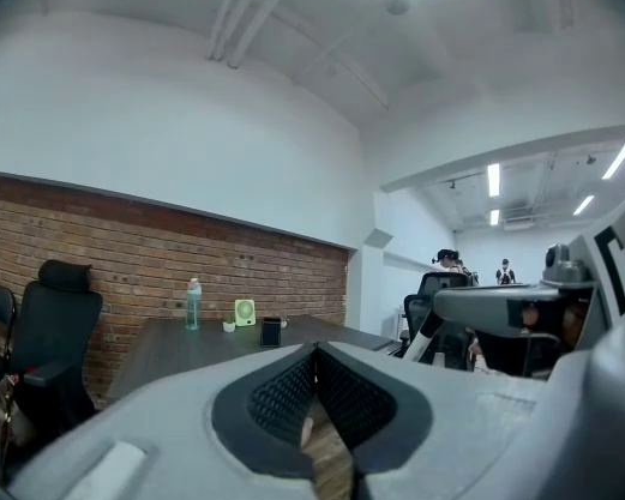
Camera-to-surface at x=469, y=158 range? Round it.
1.2 metres
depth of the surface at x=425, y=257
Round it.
3.2 metres
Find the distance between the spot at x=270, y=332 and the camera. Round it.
0.8 metres
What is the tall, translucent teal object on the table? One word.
Bottle
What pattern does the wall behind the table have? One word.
Brick
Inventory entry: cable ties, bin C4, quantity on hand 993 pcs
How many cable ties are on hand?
993 pcs
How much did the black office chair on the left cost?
Can't tell from the photo.
